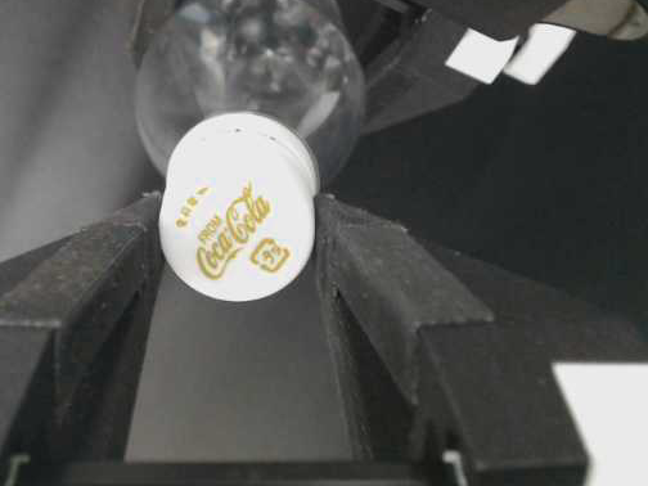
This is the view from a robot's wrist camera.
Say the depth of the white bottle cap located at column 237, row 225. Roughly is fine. ~0.16 metres
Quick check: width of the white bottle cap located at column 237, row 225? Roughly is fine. ~0.03 metres
